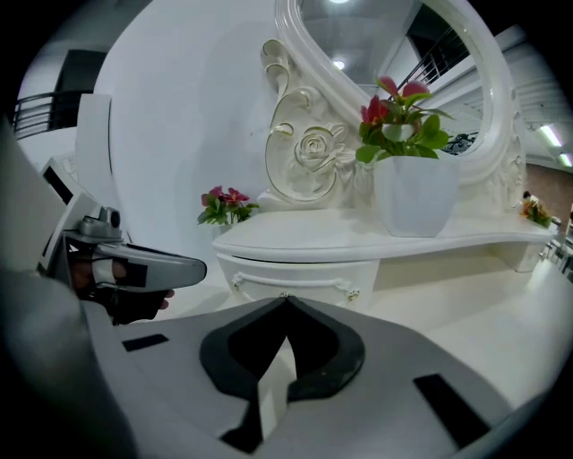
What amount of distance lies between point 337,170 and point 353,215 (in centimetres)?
7.1

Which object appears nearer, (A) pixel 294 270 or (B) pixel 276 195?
(A) pixel 294 270

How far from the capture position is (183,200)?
1.058 ft

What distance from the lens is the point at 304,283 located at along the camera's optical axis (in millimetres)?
122

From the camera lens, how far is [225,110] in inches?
8.73

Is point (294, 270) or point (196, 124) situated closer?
point (294, 270)

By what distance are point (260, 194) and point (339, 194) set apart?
0.15m

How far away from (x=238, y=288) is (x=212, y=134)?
32.1 centimetres

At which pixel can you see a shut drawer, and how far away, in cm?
(301,266), 10.7 cm

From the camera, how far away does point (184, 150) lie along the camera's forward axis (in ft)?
0.89

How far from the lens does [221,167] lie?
0.882 ft

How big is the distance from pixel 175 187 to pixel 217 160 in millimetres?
178

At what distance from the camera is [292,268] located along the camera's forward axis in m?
0.11

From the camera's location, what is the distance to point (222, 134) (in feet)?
0.80

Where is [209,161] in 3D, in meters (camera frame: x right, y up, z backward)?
(-0.182, 0.157, -0.270)

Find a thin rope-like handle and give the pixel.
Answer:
[336,285]

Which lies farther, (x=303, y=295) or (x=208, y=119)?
(x=208, y=119)

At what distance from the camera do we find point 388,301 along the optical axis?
134 millimetres

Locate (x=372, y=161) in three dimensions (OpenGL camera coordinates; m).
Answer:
(0.112, 0.090, -0.151)
